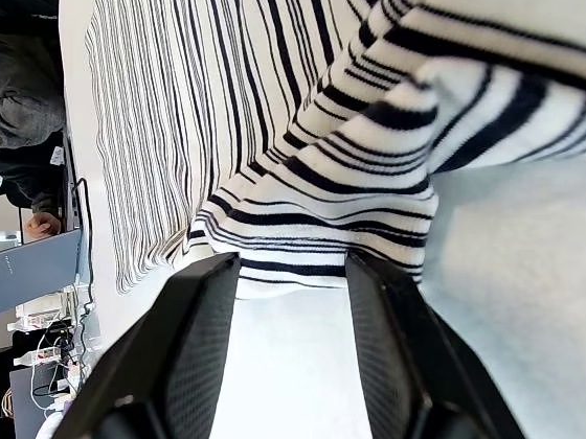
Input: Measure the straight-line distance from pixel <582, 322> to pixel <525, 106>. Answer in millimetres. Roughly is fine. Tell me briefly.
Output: The Euclidean distance from pixel <582, 322> to pixel <525, 106> measures 50 millimetres.
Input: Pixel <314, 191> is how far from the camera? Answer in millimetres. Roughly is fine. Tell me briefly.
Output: The depth of pixel <314, 191> is 93 millimetres.
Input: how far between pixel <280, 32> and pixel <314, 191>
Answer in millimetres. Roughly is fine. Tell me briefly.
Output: The distance of pixel <280, 32> from pixel <314, 191> is about 80 millimetres.
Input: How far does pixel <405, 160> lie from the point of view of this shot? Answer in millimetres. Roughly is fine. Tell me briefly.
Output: Pixel <405, 160> sits 80 millimetres from the camera.
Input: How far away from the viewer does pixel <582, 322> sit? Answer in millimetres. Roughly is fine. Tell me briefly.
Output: In camera coordinates, pixel <582, 322> has a depth of 67 millimetres.
